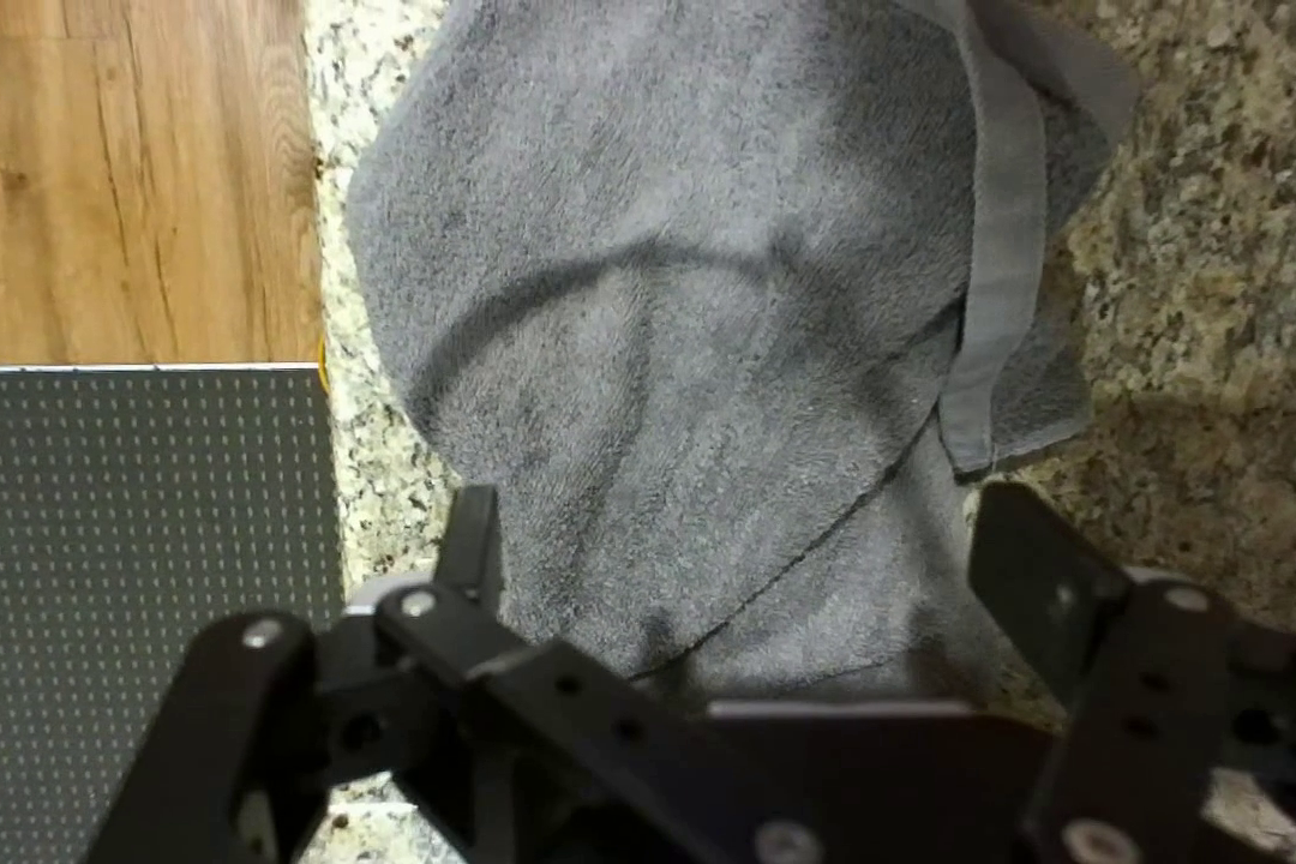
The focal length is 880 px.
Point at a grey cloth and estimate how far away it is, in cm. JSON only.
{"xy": [682, 193], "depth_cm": 35.9}
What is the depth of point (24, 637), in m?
1.376
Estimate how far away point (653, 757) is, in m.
0.080
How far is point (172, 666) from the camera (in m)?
1.393
